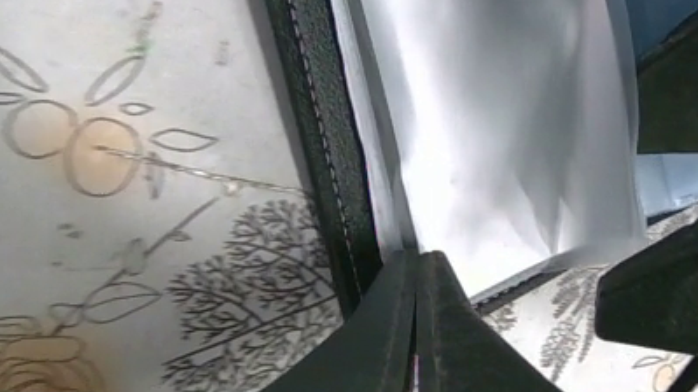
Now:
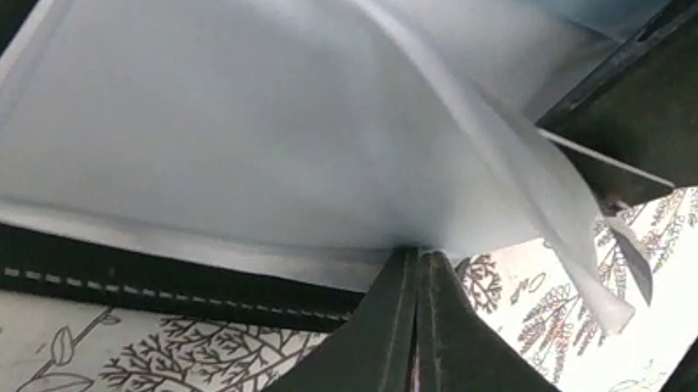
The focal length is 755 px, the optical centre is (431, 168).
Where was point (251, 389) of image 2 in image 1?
[302, 323]
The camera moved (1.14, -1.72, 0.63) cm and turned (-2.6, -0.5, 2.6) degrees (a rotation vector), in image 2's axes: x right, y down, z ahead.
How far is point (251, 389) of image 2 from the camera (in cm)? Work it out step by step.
In image 1: (302, 323)
Lens distortion: small
Corrected for the turn = (302, 323) rotated by (2.6, 0.5, -2.6) degrees = (316, 293)
Disparity in y = 293 − 389 = -96 px
Pixels from centre = 293 − 168 = 125 px
Depth = (focal length × move down − pixels from centre × move ahead) / disparity = (755 × (-1.72) − 125 × 0.63) / (-96) = (-1298.6 − 78.75) / (-96) = -1377.35 / (-96) = 14.3 cm
